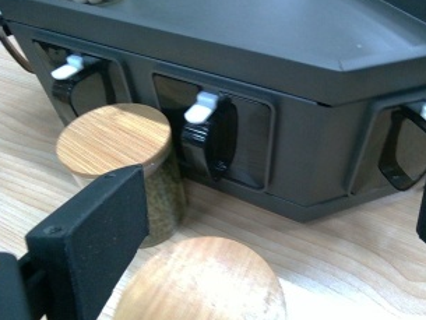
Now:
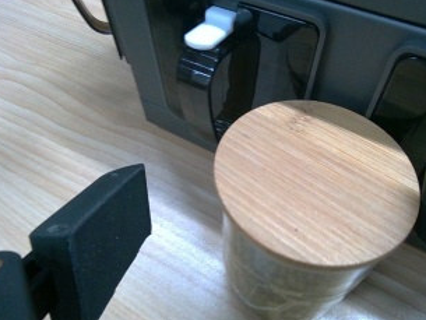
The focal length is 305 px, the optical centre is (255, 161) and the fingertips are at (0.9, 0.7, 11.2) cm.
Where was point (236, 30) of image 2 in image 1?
[86, 67]
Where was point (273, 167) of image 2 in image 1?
[90, 136]
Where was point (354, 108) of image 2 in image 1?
[154, 105]
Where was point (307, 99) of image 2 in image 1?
[130, 103]
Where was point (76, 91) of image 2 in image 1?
[20, 116]
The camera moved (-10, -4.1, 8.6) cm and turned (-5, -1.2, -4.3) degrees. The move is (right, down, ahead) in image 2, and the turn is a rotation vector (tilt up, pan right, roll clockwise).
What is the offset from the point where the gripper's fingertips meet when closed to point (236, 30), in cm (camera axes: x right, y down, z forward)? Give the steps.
Same point in image 1: (86, 67)
Lens distortion: small
Without the rotation = (86, 67) rotated by (5, 1.2, 4.3) degrees = (97, 26)
Parallax in x = 97 - 236 = -139 px
Pixels from centre = 97 - 255 = -158 px
Depth = (focal length * move right - pixels from centre * move ahead) / parallax = (305 * (-10) - (-158) * 8.6) / (-139) = (-3050 - (-1358.8)) / (-139) = -1691.2 / (-139) = 12.2 cm
Right of the camera = (x - centre x) * depth / focal length = (236 - 255) * 12.2 / 305 = -0.8 cm
Down from the camera = (y - centre y) * depth / focal length = (30 - 161) * 12.2 / 305 = -5.2 cm
From the fingertips = (right, down, depth) - fingertips = (-0.8, -5.2, 12.2) - (0.9, 0.7, 11.2) = (-1.7, -5.9, 1.0) cm
Between the fingers? no
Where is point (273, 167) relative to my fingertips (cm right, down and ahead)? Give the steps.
Same point in image 1: (90, 136)
Lens distortion: small
Without the rotation = (90, 136) rotated by (5, 1.2, 4.3) degrees = (99, 97)
Parallax in x = 99 - 273 = -174 px
Pixels from centre = 99 - 255 = -156 px
Depth = (focal length * move right - pixels from centre * move ahead) / parallax = (305 * (-10) - (-156) * 8.6) / (-174) = (-3050 - (-1341.6)) / (-174) = -1708.4 / (-174) = 9.8 cm
Right of the camera = (x - centre x) * depth / focal length = (273 - 255) * 9.8 / 305 = 0.6 cm
Down from the camera = (y - centre y) * depth / focal length = (167 - 161) * 9.8 / 305 = 0.2 cm
From the fingertips = (right, down, depth) - fingertips = (0.6, 0.2, 9.8) - (0.9, 0.7, 11.2) = (-0.3, -0.5, -1.4) cm
Between the fingers? yes
